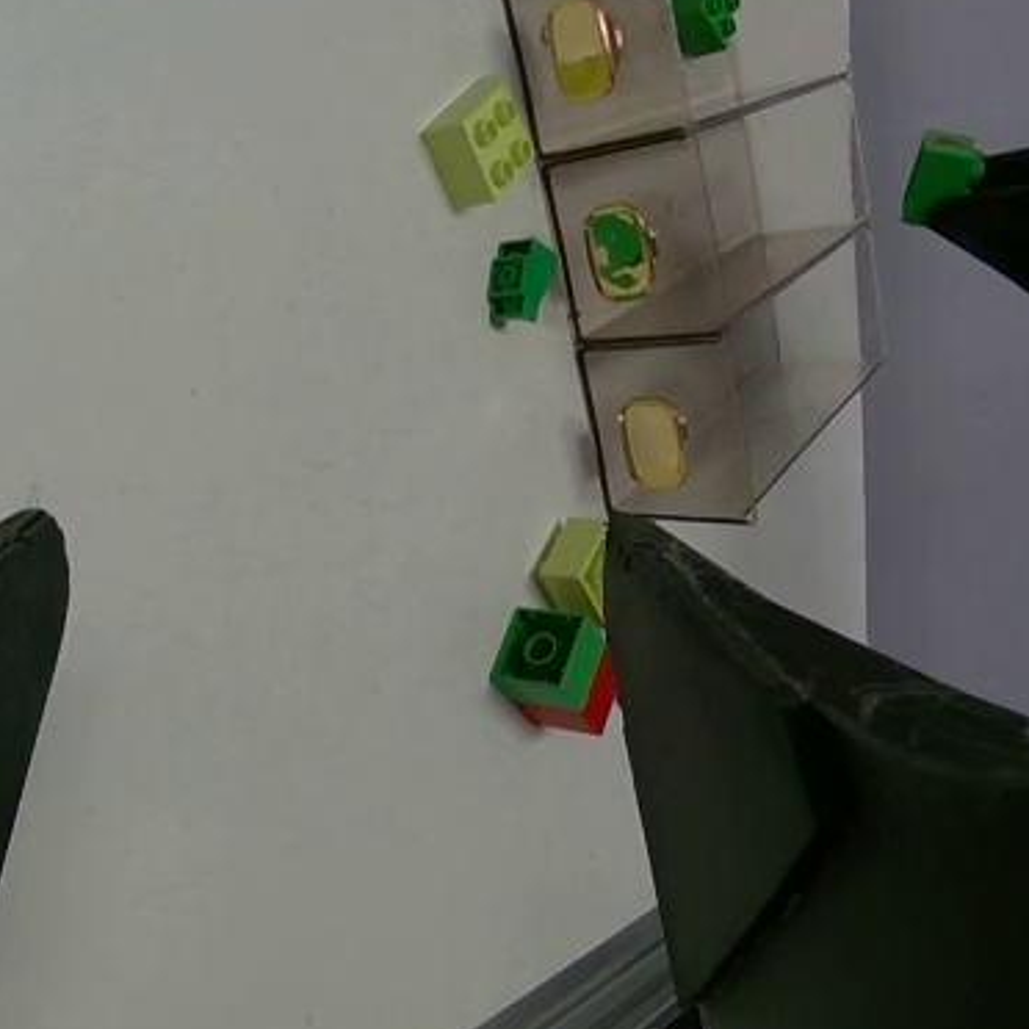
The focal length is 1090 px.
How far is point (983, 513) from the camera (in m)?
0.76
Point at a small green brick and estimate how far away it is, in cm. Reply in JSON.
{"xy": [479, 142], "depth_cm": 38.1}
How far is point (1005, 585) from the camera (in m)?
0.75
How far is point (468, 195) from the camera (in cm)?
39.6
